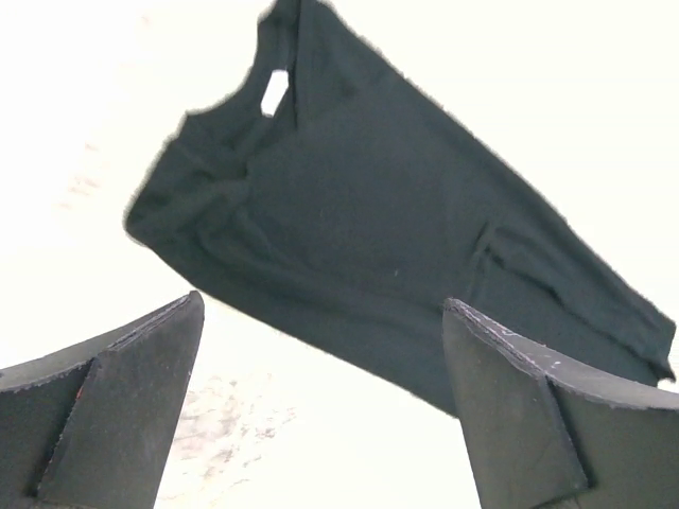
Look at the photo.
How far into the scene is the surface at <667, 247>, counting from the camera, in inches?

roughly 26.5 inches

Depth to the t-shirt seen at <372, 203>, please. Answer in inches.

roughly 14.7 inches

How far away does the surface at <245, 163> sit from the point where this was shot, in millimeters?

roughly 316 millimeters

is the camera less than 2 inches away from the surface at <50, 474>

no

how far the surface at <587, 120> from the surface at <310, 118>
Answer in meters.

roughly 0.443 meters

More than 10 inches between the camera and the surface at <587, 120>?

yes

